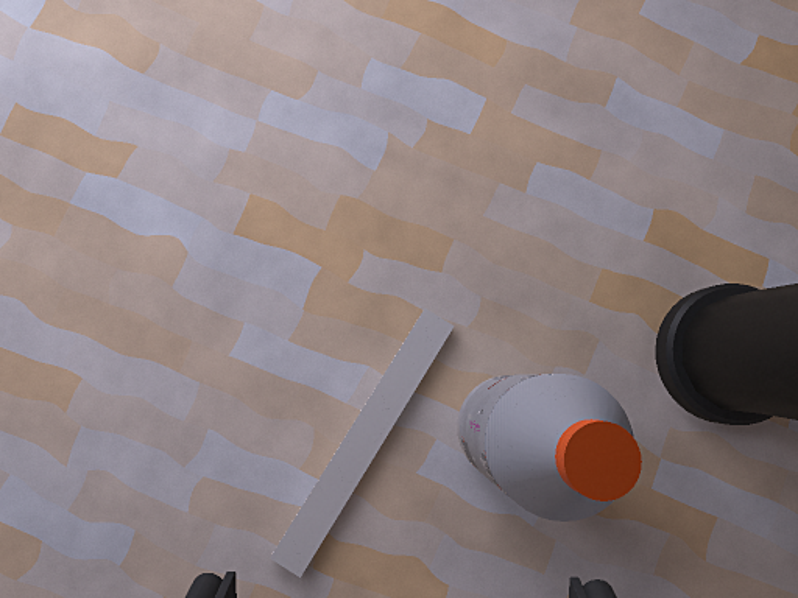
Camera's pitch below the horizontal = 83°
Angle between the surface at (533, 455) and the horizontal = 61°
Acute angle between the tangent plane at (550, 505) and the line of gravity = 29°
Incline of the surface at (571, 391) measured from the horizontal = 61°
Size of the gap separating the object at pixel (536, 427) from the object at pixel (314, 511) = 0.031m
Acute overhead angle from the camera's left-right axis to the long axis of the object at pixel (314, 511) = 58°
